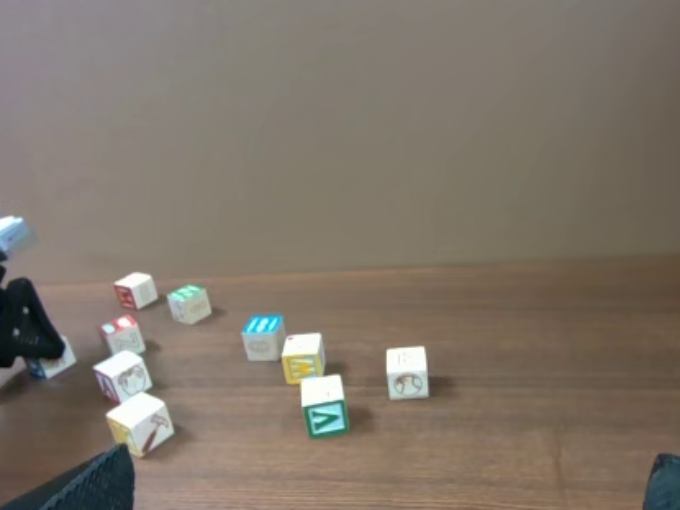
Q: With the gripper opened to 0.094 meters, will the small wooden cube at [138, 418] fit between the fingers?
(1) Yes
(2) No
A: (1)
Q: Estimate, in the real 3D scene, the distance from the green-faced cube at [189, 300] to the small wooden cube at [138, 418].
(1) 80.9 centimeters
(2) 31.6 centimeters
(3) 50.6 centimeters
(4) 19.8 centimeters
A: (4)
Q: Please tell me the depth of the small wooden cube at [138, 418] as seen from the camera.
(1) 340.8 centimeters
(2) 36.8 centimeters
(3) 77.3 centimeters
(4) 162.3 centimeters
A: (2)
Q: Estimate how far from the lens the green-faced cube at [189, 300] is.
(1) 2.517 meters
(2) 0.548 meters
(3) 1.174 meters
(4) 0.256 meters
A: (2)
